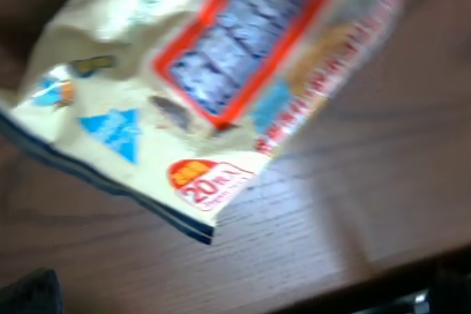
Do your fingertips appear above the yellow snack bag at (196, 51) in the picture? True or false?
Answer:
False.
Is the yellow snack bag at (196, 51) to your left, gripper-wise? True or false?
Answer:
true
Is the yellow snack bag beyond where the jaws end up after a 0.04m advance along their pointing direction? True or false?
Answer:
true
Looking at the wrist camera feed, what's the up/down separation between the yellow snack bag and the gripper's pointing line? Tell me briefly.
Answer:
Nudge it 0.043m up.
